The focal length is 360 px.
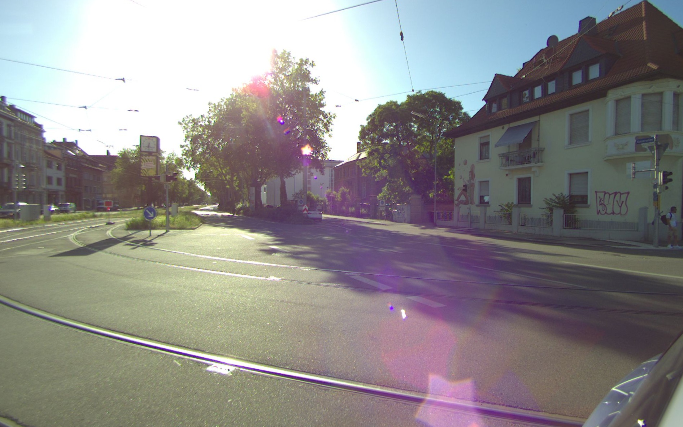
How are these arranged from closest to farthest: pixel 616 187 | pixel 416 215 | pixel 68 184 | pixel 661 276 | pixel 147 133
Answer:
pixel 661 276 → pixel 616 187 → pixel 147 133 → pixel 416 215 → pixel 68 184

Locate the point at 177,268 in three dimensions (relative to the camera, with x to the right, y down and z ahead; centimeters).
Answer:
(-368, 118, 796)

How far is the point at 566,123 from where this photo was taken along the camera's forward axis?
2099 centimetres

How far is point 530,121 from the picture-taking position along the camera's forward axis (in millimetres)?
23165

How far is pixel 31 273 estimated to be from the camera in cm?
725

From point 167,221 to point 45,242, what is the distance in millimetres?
9657

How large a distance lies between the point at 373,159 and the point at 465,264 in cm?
3367

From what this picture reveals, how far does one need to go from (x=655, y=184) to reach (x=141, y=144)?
27.0 m

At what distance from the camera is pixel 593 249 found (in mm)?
13170

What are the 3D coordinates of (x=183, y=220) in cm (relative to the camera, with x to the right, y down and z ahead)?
(-972, 44, 2195)

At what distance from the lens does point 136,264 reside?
8310 mm

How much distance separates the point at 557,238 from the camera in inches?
667

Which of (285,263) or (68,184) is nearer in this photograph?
(285,263)

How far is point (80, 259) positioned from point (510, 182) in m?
24.6

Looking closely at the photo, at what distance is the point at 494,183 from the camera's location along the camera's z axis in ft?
86.9

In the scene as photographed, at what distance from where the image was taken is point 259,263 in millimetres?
8768

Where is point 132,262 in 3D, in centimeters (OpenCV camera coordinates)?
(-501, 114, 853)

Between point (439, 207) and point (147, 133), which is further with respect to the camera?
point (439, 207)

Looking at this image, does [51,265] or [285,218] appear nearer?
[51,265]

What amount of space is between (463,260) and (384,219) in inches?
1026

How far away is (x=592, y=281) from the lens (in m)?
7.17

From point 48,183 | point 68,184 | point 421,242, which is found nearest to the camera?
point 421,242

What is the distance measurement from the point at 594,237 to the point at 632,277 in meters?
11.4
